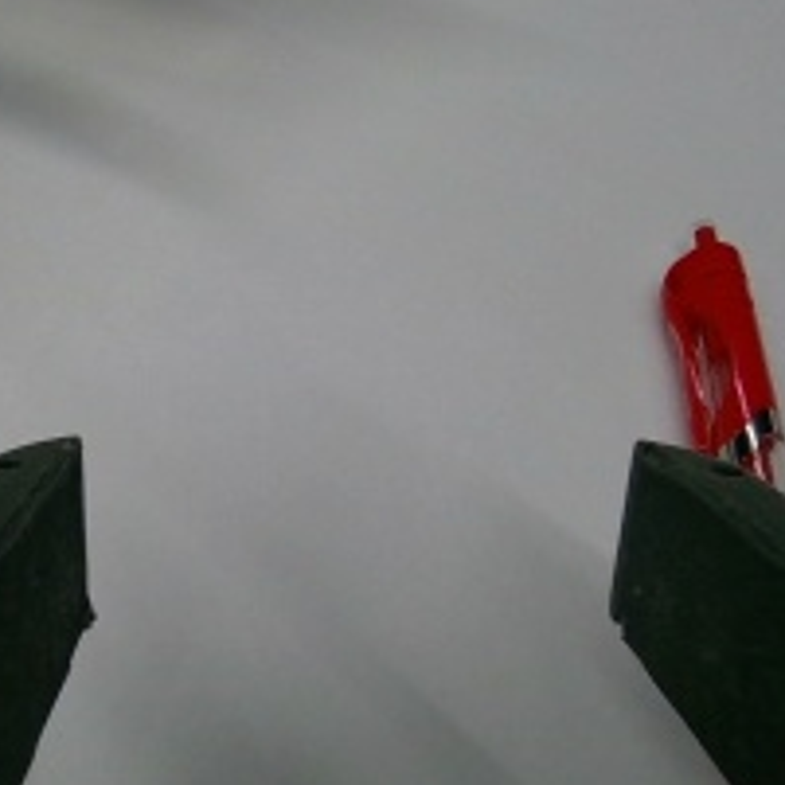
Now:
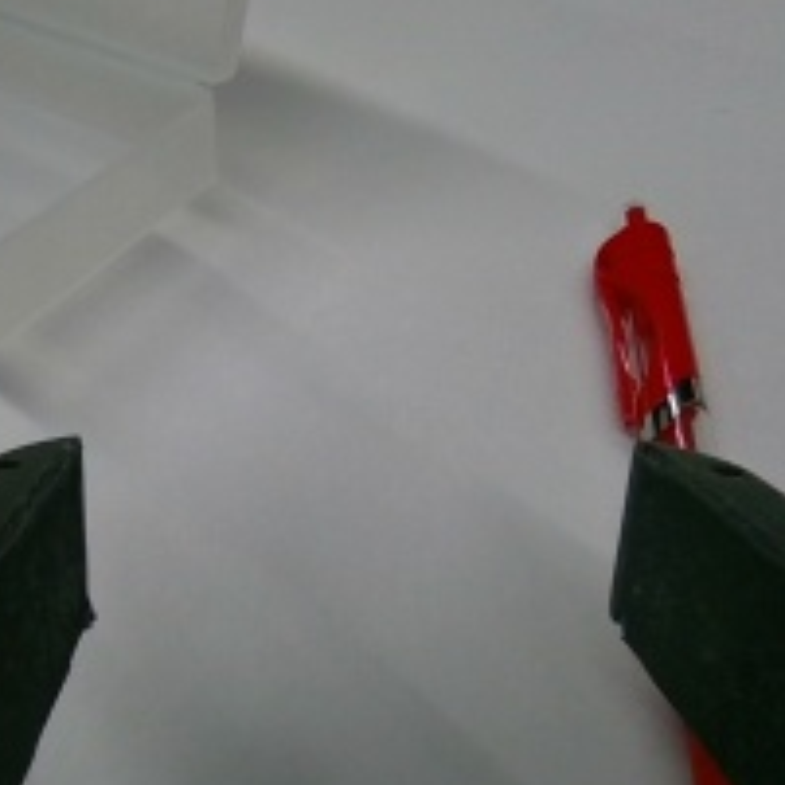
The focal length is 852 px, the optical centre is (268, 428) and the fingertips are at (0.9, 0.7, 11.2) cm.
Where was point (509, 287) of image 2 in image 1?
[574, 308]
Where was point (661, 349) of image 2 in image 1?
[737, 377]
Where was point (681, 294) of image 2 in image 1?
[756, 320]
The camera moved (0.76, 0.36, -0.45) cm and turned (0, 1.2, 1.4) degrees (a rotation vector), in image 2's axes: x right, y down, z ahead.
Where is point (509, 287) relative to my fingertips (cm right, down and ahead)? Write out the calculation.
Same point in image 1: (574, 308)
Lens distortion: small
With the camera's turn undone = (574, 308) rotated by (0, -1.2, -1.4) degrees = (551, 302)
Disparity in x = 551 − 509 = 42 px
Pixels from centre = 551 − 268 = 283 px
Depth = (focal length × move right − pixels from centre × move ahead) / disparity = (852 × 0.76 − 283 × (-0.45)) / 42 = (647.52 − (-127.35)) / 42 = 774.87 / 42 = 18.4 cm
Right of the camera = (x − centre x) × depth / focal length = (509 − 268) × 18.4 / 852 = 5.2 cm
Down from the camera = (y − centre y) × depth / focal length = (287 − 428) × 18.4 / 852 = -3.0 cm
Offset = (right, down, depth) − fingertips = (5.2, -3.0, 18.4) − (0.9, 0.7, 11.2) = (4.3, -3.7, 7.2) cm
If I closed now, would that point be between the fingertips? no
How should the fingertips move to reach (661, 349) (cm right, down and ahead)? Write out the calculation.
Same point in image 1: (737, 377)
Lens distortion: small
With the camera's turn undone = (737, 377) rotated by (0, -1.2, -1.4) degrees = (713, 366)
Disparity in x = 713 − 661 = 52 px
Pixels from centre = 713 − 268 = 445 px
Depth = (focal length × move right − pixels from centre × move ahead) / disparity = (852 × 0.76 − 445 × (-0.45)) / 52 = (647.52 − (-200.25)) / 52 = 847.77 / 52 = 16.3 cm
Right of the camera = (x − centre x) × depth / focal length = (661 − 268) × 16.3 / 852 = 7.5 cm
Down from the camera = (y − centre y) × depth / focal length = (349 − 428) × 16.3 / 852 = -1.5 cm
Offset = (right, down, depth) − fingertips = (7.5, -1.5, 16.3) − (0.9, 0.7, 11.2) = (6.6, -2.2, 5.1) cm
If I closed now, would that point be between the fingertips? no
